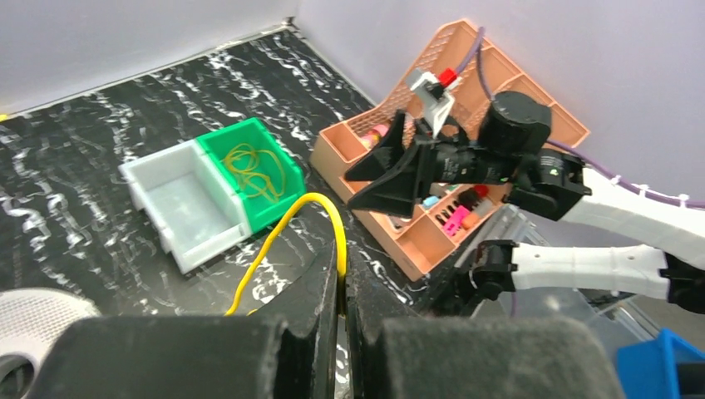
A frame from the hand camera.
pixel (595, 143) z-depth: 66.9 centimeters
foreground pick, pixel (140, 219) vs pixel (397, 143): pixel (397, 143)
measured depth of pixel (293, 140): 76.6 centimeters
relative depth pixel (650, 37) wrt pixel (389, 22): -27.5 centimeters
